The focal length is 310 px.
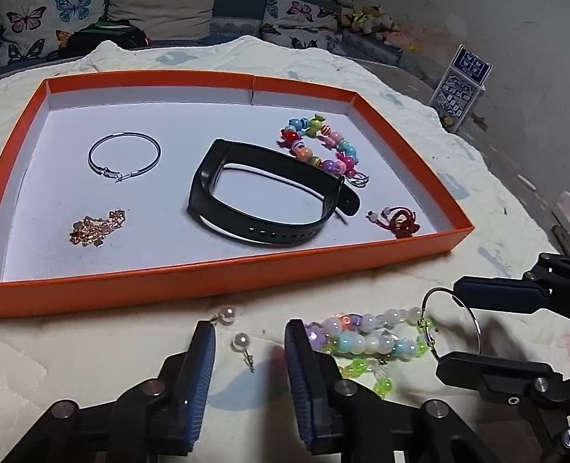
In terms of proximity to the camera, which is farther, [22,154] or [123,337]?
[22,154]

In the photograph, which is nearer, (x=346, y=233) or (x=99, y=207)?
(x=99, y=207)

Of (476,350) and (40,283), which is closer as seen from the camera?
(40,283)

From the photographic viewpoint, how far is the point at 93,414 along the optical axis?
60 mm

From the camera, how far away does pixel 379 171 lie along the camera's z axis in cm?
25.9

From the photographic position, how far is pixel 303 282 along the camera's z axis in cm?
15.8

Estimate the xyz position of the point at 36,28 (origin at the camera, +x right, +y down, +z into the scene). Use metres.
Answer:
(-1.146, -1.022, 0.865)

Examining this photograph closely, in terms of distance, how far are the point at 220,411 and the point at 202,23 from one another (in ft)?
6.170

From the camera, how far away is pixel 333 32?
1875 millimetres

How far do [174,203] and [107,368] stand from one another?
0.096 meters

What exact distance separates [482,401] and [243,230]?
0.577ft

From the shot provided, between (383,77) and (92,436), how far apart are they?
0.661 metres

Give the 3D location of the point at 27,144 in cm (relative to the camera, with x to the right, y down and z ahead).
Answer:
(-16.6, -6.2, 14.4)

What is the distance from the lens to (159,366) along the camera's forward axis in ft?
0.352

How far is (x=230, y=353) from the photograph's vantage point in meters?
0.121

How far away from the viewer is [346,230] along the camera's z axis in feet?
0.636

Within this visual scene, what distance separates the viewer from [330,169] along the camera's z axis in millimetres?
216
